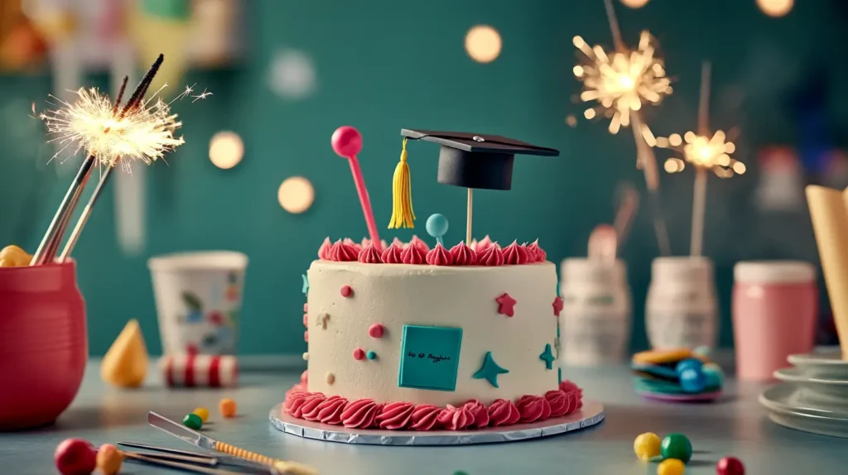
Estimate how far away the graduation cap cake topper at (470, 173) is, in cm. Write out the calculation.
Edges: (399, 157), (558, 156)
Real size ≈ 33.5 cm
Size in the image = √((558 - 399)² + (157 - 156)²) = 159 px
Focal length ≈ 980 px
Distance from the camera = focal length × real size / size in the image = 980 × 33.5 / 159 = 206.5 cm
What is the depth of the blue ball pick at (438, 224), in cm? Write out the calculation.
Edges: (437, 213), (437, 237)
Real size ≈ 5.3 cm
Size in the image = 237 - 213 = 24 px
Distance from the camera = focal length × real size / size in the image = 980 × 5.3 / 24 = 216.4 cm
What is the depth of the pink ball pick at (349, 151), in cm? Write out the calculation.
Edges: (340, 126), (381, 247)
Real size ≈ 27.3 cm
Size in the image = √((381 - 340)² + (247 - 126)²) = 128 px
Distance from the camera = focal length × real size / size in the image = 980 × 27.3 / 128 = 209.0 cm
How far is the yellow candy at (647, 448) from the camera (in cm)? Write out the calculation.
Edges: (647, 432), (647, 461)
Real size ≈ 5.3 cm
Size in the image = 461 - 432 = 29 px
Distance from the camera = focal length × real size / size in the image = 980 × 5.3 / 29 = 179.1 cm
